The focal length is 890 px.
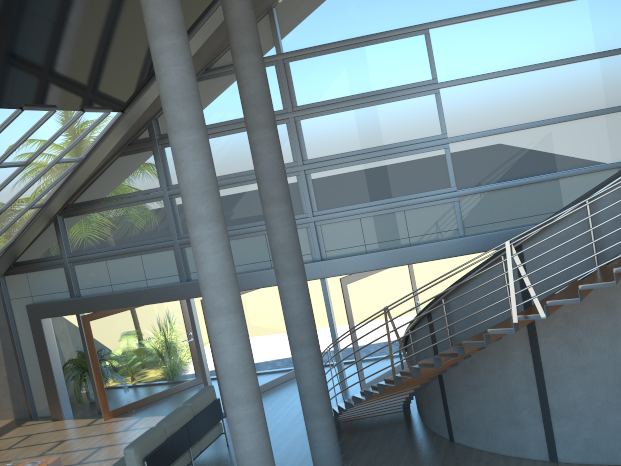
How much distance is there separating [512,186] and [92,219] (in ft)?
25.0

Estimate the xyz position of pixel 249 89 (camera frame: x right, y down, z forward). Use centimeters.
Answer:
(-73, -174, 1090)

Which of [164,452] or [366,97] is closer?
[164,452]

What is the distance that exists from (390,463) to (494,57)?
6.80 m

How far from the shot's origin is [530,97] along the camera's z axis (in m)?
14.1

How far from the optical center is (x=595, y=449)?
958 centimetres

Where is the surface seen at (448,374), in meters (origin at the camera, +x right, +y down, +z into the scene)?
(1.75, 1.80, 11.13)

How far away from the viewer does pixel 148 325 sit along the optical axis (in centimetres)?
1726

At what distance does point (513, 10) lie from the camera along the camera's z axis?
13993 mm

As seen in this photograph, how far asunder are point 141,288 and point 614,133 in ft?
28.1

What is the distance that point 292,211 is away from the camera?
1112cm

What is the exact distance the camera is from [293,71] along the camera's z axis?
14.8 meters

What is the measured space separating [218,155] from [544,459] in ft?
26.0

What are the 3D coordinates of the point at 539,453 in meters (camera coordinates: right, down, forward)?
(2.66, 2.56, 10.06)

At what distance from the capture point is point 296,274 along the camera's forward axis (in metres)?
11.1

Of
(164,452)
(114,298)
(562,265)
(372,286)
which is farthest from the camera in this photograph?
(114,298)

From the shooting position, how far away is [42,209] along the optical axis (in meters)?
15.8

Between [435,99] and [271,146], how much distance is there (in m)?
4.38

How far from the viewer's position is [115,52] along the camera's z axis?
12.1 metres

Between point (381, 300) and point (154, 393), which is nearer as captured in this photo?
point (381, 300)

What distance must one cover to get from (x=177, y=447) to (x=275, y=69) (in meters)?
6.50

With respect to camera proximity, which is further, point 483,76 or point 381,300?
point 381,300

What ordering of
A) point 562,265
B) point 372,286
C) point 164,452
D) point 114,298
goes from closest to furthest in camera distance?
point 562,265, point 164,452, point 372,286, point 114,298
